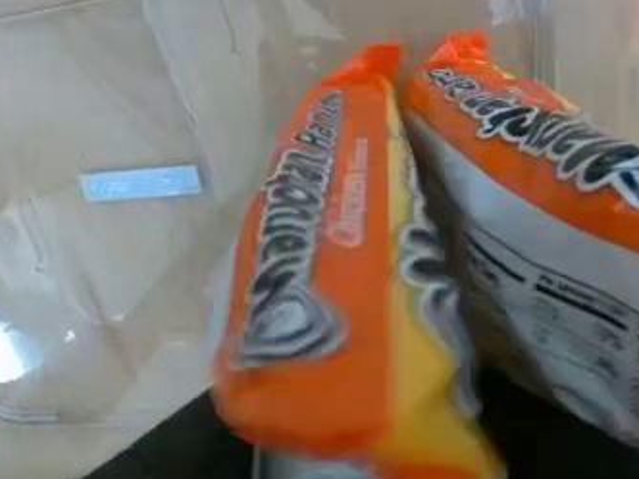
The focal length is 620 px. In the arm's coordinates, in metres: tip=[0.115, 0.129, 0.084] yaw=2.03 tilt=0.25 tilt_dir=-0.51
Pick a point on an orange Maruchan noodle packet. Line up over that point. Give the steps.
Orange Maruchan noodle packet: pixel (630, 251)
Where the gripper would land: (389, 206)
Offset right in the image ≈ 0.032 m
Offset up in the image ≈ 0.038 m, ignoring height (the point only appears below the landing spot because of the viewpoint)
Image right, in the arm's axes = (cos(yaw), sin(yaw)) = (cos(2.03), sin(2.03)) = (-0.443, 0.896)
Image up, in the arm's axes = (-sin(yaw), cos(yaw)) = (-0.896, -0.443)
Move = offset right × image right + offset up × image up = 0.032 × (-0.443, 0.896) + 0.038 × (-0.896, -0.443) = (-0.048, 0.012) m
New position = tip + move = (0.115, 0.129) + (-0.048, 0.012) = (0.067, 0.141) m
Distance to move = √((-0.048)² + 0.012²) = 0.049 m
Lined up before the move (within 0.02 m)? 0.049 ≥ 0.02, so no
